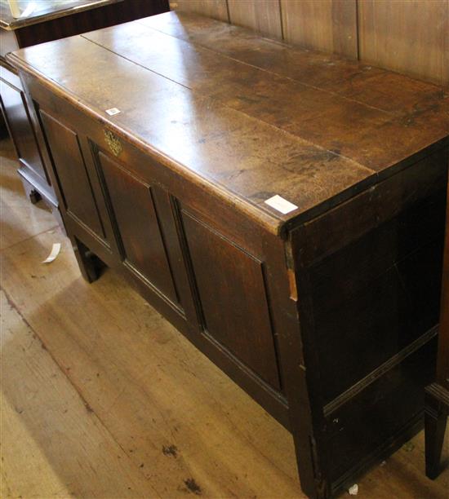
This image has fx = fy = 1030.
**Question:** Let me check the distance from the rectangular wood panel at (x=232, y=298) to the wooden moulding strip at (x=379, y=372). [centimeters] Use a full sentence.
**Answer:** The actual distance between the rectangular wood panel at (x=232, y=298) and the wooden moulding strip at (x=379, y=372) is close to 34 cm.

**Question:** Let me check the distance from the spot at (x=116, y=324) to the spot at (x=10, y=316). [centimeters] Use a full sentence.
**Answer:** The actual distance between the spot at (x=116, y=324) and the spot at (x=10, y=316) is close to 33 cm.

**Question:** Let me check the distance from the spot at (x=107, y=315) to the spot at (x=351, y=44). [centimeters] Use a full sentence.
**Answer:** The actual distance between the spot at (x=107, y=315) and the spot at (x=351, y=44) is close to 109 cm.

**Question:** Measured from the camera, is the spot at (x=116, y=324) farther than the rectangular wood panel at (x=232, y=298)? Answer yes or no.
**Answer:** Yes.

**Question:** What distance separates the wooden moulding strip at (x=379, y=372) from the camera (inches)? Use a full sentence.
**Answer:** The wooden moulding strip at (x=379, y=372) sits 84 in from the camera.

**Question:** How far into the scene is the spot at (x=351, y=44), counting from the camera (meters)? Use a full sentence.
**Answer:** The distance between the lens and the spot at (x=351, y=44) is 2.30 m.

